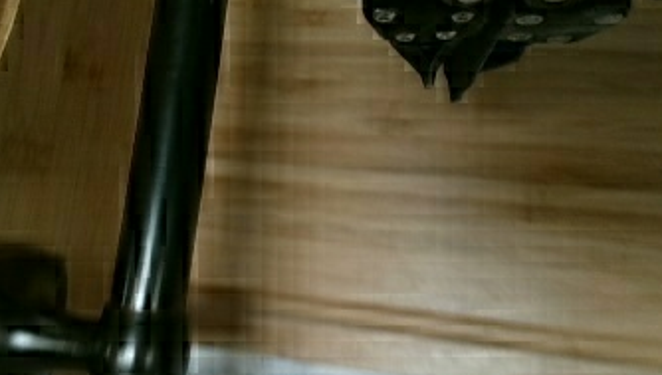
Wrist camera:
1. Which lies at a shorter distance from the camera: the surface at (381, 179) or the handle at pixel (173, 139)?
Pretty sure it's the handle at pixel (173, 139).
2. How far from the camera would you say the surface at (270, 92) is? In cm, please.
The depth is 26 centimeters.
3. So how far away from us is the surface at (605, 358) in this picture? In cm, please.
That's 22 centimeters.
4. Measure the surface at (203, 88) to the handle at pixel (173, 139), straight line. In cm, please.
Close to 2 centimeters.
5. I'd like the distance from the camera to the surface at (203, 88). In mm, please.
It's about 195 millimeters away.
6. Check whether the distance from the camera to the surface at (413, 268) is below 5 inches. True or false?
false
